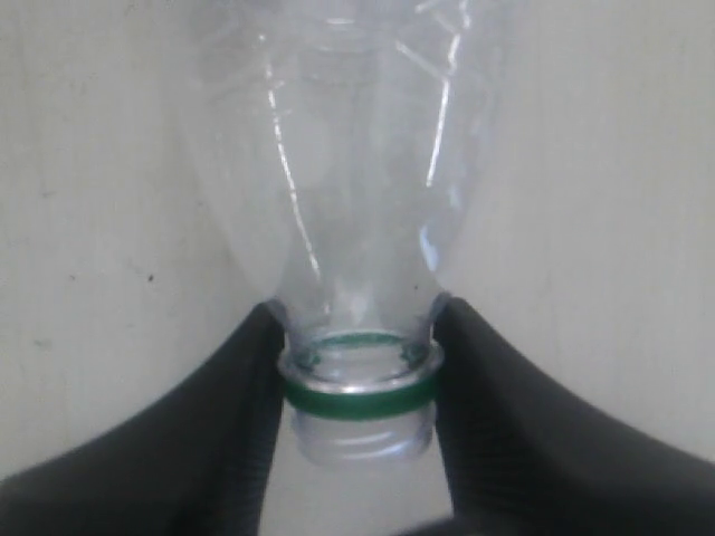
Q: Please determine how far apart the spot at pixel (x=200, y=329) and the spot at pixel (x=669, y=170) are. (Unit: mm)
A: 129 millimeters
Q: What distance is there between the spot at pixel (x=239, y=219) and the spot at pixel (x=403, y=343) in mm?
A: 54 millimeters
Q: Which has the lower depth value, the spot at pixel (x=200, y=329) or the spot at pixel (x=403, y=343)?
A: the spot at pixel (x=403, y=343)
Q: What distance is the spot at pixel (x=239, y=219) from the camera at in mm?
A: 139 millimeters
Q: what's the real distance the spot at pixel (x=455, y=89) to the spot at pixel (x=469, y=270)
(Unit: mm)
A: 47 millimeters
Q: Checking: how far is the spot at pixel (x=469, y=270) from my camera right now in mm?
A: 145 millimeters
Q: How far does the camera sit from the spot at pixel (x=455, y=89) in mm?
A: 140 millimeters
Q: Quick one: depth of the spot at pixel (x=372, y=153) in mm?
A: 139 millimeters
